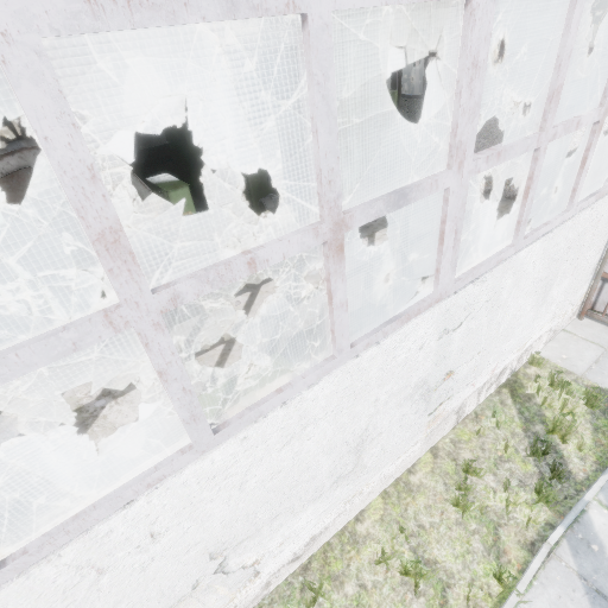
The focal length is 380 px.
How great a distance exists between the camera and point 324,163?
229 cm

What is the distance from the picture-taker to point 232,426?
273cm

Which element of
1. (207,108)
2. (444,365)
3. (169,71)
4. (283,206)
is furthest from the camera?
(207,108)

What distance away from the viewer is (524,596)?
149 inches

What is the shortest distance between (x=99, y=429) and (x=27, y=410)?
64.4 inches

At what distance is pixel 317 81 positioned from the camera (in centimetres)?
206

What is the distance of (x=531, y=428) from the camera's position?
5.44m

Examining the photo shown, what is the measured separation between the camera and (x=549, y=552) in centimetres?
409

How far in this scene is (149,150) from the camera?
17899mm

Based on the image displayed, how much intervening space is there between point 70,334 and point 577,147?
40.9ft

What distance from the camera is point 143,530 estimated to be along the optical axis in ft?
8.43

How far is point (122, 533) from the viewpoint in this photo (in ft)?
8.11

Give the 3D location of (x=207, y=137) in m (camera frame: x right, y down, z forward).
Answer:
(-2.87, -4.97, 11.93)

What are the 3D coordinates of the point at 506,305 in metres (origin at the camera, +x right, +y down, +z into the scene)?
(2.66, 0.03, 4.85)

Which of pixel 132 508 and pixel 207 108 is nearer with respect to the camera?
pixel 132 508

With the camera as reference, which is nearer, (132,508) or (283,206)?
(132,508)

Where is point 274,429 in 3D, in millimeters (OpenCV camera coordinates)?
(-225, 1005, 2985)

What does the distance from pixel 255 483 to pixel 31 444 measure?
5.13 m

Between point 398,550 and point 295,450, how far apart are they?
2.31 m

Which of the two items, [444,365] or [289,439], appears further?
[444,365]

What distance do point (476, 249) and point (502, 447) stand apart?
5.89 m

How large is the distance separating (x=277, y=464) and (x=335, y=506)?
1.55 meters

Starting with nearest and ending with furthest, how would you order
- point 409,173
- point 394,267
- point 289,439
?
point 289,439
point 394,267
point 409,173
